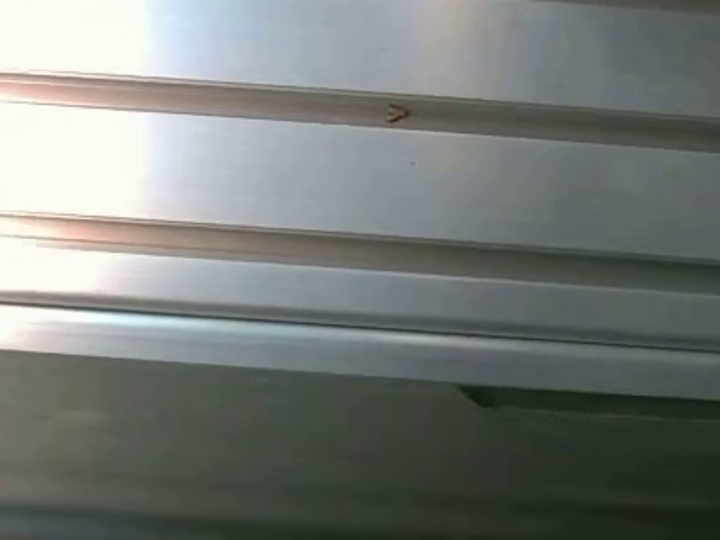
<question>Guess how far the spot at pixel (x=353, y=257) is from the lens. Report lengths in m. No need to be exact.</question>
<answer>0.21 metres.</answer>
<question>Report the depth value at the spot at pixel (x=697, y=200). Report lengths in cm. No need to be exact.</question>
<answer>20 centimetres.</answer>
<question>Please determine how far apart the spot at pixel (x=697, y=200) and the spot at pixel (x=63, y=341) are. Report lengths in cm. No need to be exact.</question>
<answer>19 centimetres.</answer>
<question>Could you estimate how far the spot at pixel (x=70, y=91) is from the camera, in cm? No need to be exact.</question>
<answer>21 centimetres.</answer>
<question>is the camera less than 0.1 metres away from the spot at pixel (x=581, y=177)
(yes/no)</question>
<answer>No.</answer>
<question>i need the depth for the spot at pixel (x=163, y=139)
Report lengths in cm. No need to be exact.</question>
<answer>21 centimetres.</answer>
